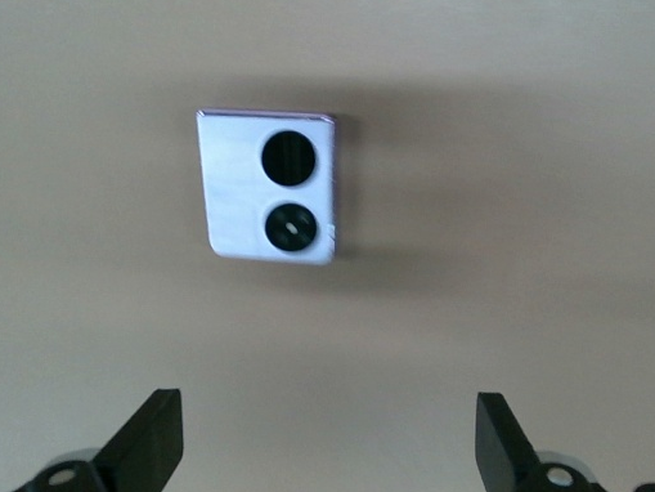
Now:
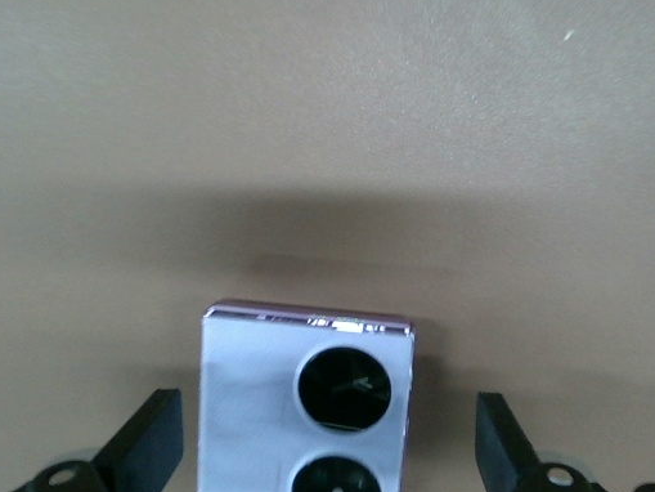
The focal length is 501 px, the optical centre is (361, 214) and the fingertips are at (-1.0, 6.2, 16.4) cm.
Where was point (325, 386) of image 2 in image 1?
[278, 160]
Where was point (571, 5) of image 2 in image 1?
out of view
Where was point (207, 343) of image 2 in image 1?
[201, 133]
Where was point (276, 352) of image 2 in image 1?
[244, 135]
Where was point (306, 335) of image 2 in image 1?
[262, 124]
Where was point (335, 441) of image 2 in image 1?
[287, 193]
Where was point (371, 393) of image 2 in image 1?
[307, 162]
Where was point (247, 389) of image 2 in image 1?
[229, 162]
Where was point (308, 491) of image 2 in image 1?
[274, 226]
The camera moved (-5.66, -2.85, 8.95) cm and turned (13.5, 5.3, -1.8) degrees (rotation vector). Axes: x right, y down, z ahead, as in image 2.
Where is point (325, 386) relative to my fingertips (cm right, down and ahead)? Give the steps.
Same point in image 1: (278, 160)
Lens distortion: small
Corrected for the turn = (278, 160) rotated by (-13.5, -5.3, 1.8) degrees = (229, 275)
Shift in y = 275 - 386 = -111 px
Pixels from centre = 275 - 214 = 61 px
Depth = (focal length * move down - pixels from centre * move ahead) / shift = (501 * (-2.85) - 61 * 8.95) / (-111) = (-1427.85 - 545.95) / (-111) = -1973.8 / (-111) = 17.8 cm
Right of the camera = (x - centre x) * depth / focal length = (325 - 361) * 17.8 / 501 = -1.3 cm
Down from the camera = (y - centre y) * depth / focal length = (386 - 214) * 17.8 / 501 = 6.1 cm
From the fingertips = (right, down, depth) - fingertips = (-1.3, 6.1, 17.8) - (-1.0, 6.2, 16.4) = (-0.3, -0.1, 1.4) cm
Between the fingers? maybe
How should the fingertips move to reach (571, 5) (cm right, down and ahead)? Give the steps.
Same point in image 1: out of view, so can't triangulate
Estimated depth ≈ 16.4 cm
Right of the camera = (x - centre x) * depth / focal length = (571 - 361) * 16.4 / 501 = 6.9 cm
Down from the camera = (y - centre y) * depth / focal length = (5 - 214) * 16.4 / 501 = -6.8 cm
From the fingertips = (right, down, depth) - fingertips = (6.9, -6.8, 16.4) - (-1.0, 6.2, 16.4) = (7.9, -13.0, 0.0) cm
Between the fingers? no
